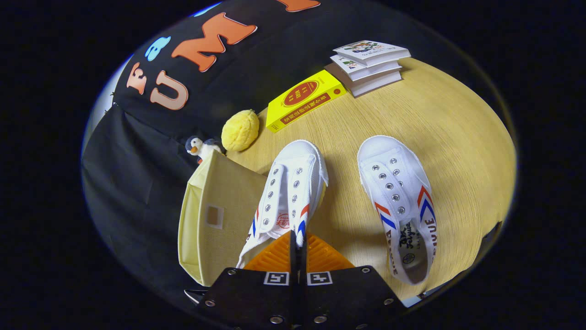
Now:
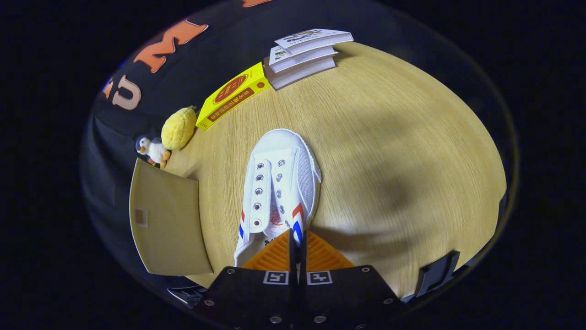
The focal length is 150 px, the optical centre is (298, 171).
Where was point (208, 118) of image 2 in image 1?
[280, 120]
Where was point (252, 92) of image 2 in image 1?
[328, 98]
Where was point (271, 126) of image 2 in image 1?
[364, 130]
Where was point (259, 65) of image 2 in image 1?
[325, 72]
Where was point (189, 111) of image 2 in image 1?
[252, 113]
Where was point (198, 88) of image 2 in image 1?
[255, 92]
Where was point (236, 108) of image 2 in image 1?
[313, 112]
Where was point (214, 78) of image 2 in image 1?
[272, 83]
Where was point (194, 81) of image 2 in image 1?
[250, 85]
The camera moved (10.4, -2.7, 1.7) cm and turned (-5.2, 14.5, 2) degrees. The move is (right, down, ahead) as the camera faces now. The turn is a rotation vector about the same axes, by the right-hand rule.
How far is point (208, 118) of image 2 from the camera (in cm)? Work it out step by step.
Match in image 1: (280, 120)
Lens distortion: too large to triangulate
Depth ~ 35.8 cm
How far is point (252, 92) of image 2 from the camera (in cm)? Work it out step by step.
Match in image 1: (328, 98)
Lens distortion: too large to triangulate
Depth ~ 33.0 cm
